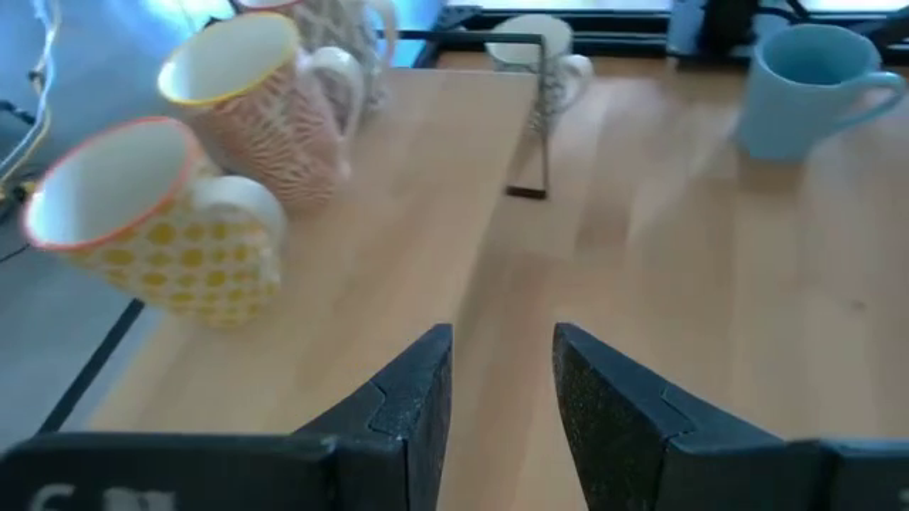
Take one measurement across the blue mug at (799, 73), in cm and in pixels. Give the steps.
Real size ≈ 10.5 cm
Edge pixels: (777, 33), (833, 132)
Apparent size = √((833 - 777)² + (132 - 33)²) = 114 px
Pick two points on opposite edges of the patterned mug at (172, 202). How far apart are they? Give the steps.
Real size ≈ 7.8 cm
Edge pixels: (129, 291), (201, 146)
Apparent size = √((201 - 129)² + (291 - 146)²) = 162 px
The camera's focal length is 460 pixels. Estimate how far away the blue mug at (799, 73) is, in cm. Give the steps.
Distance = focal length × real size / apparent size = 460 × 10.5 / 114 = 42.4 cm
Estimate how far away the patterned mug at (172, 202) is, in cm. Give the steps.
Distance = focal length × real size / apparent size = 460 × 7.8 / 162 = 22.1 cm
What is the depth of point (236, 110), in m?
0.245
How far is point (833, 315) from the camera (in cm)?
37.1
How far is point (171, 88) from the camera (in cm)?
25.6
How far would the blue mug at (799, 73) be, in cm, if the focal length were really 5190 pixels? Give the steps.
Distance = focal length × real size / apparent size = 5190 × 10.5 / 114 = 478.0 cm
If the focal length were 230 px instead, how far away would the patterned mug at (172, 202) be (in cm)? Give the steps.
Distance = focal length × real size / apparent size = 230 × 7.8 / 162 = 11.1 cm
